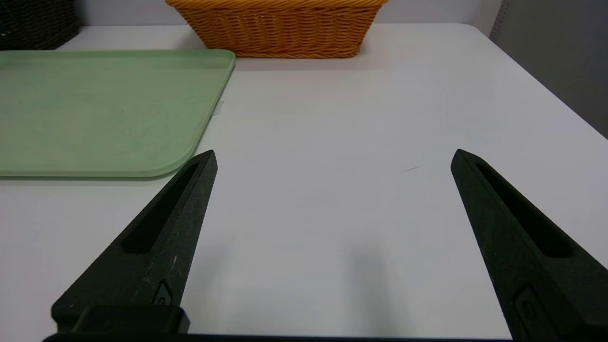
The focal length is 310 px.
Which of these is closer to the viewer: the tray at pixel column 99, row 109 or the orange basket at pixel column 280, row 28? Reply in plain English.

Closer: the tray

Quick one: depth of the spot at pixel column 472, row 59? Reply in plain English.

Depth: 0.45 m.

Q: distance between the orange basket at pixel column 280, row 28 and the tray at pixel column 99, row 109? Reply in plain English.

0.25 m or so.

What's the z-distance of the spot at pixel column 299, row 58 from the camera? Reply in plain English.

0.45 m, roughly.

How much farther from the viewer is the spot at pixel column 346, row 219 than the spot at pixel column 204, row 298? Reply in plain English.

About 0.04 m.

